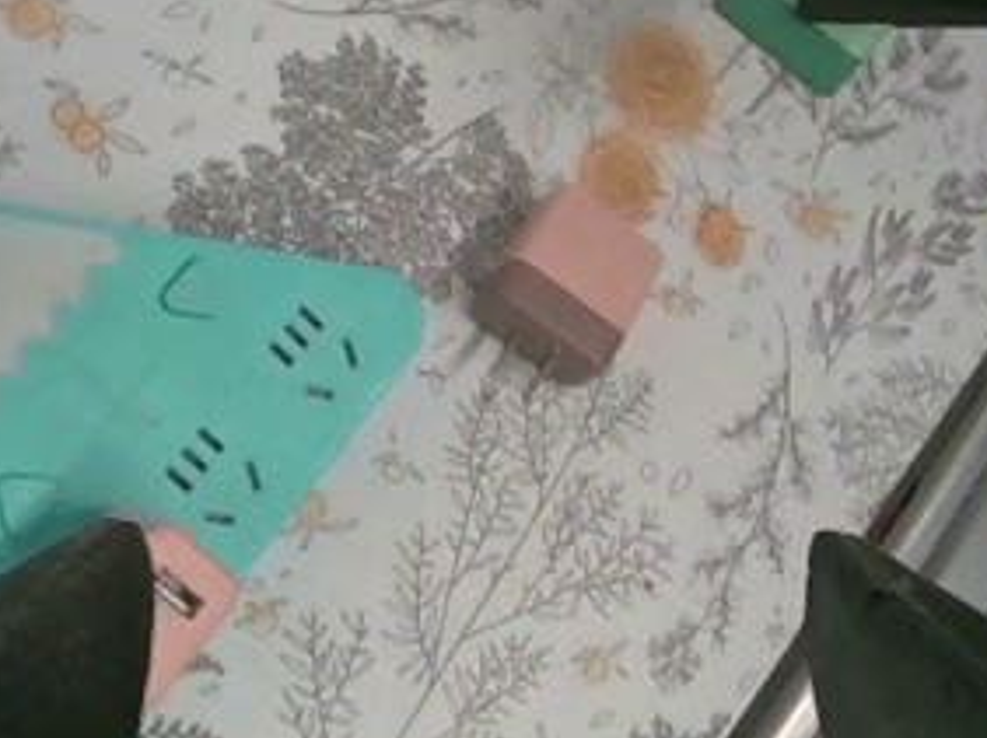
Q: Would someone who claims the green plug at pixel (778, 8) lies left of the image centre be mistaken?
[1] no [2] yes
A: 2
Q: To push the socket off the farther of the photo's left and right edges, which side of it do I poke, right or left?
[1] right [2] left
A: 2
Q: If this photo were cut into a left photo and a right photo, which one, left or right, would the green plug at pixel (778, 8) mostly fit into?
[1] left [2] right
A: 2
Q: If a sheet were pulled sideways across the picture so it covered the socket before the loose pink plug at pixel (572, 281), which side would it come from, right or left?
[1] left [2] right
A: 1
